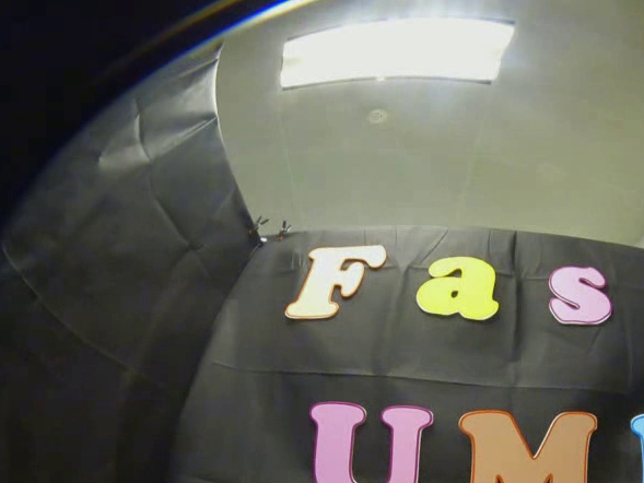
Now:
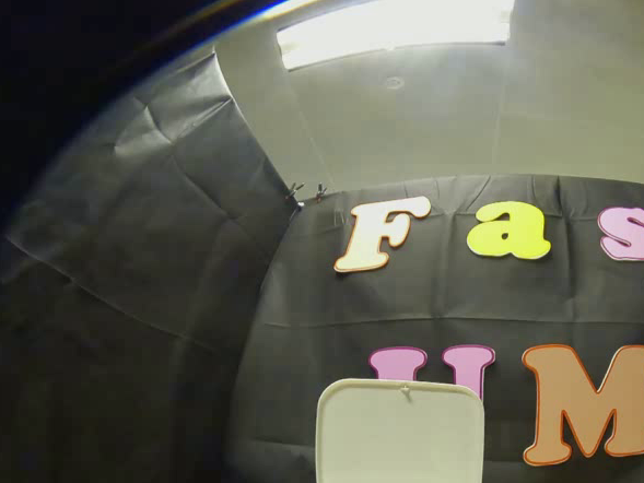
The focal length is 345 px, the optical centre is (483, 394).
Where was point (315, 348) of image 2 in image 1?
[259, 393]
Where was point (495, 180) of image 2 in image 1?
[453, 233]
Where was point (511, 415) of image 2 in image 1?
[446, 477]
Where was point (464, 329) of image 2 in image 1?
[404, 389]
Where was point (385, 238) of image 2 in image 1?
[337, 287]
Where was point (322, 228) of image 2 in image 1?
[279, 269]
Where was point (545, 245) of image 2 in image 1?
[493, 305]
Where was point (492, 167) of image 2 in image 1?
[456, 215]
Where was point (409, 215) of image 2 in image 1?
[364, 264]
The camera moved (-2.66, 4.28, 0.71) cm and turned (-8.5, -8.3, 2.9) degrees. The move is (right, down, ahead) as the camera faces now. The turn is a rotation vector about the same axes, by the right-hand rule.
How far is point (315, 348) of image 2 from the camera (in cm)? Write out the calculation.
In image 1: (259, 393)
Lens distortion: too large to triangulate
Depth by eye ≈ 79.3 cm
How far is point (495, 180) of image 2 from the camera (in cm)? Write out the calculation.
In image 1: (453, 233)
Lens distortion: too large to triangulate
Depth by eye ≈ 88.0 cm
